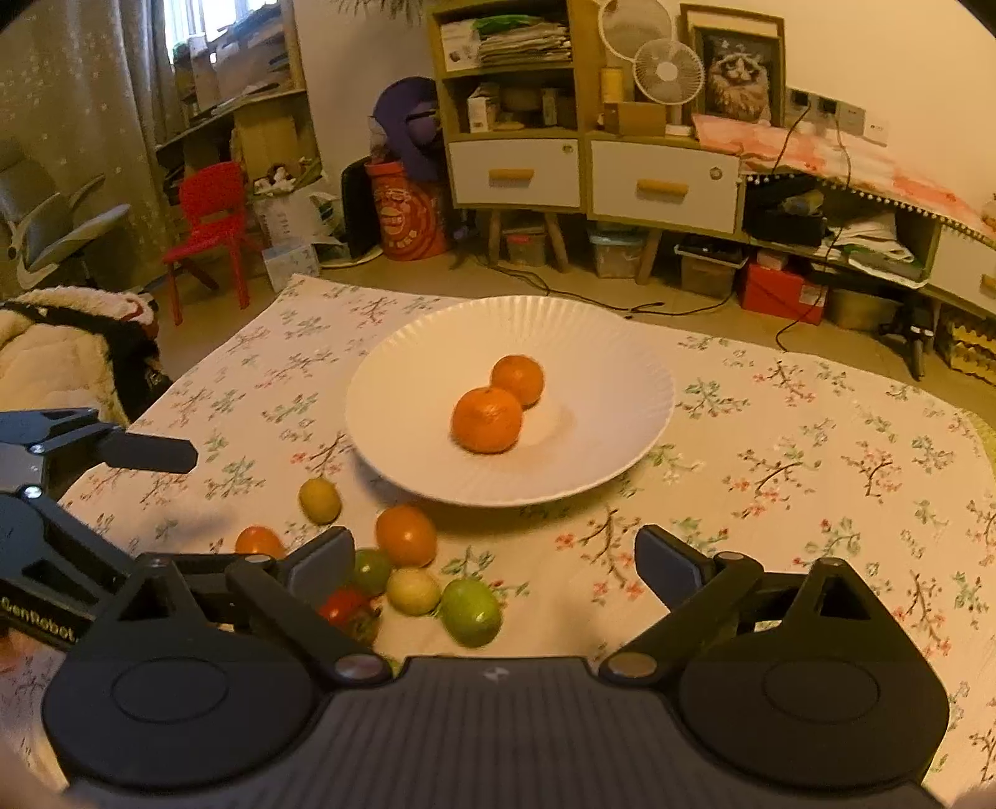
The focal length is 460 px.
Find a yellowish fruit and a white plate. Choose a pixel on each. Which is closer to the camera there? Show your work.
Yellowish fruit: at (319, 501), depth ≈ 26.5 cm
White plate: at (607, 402), depth ≈ 29.9 cm
Compare the depths: 26.5 < 29.9
Closer: yellowish fruit
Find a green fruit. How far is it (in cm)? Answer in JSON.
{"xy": [468, 608], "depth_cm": 19.9}
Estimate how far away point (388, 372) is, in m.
0.32
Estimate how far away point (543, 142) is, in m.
1.00
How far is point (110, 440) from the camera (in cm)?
17.0
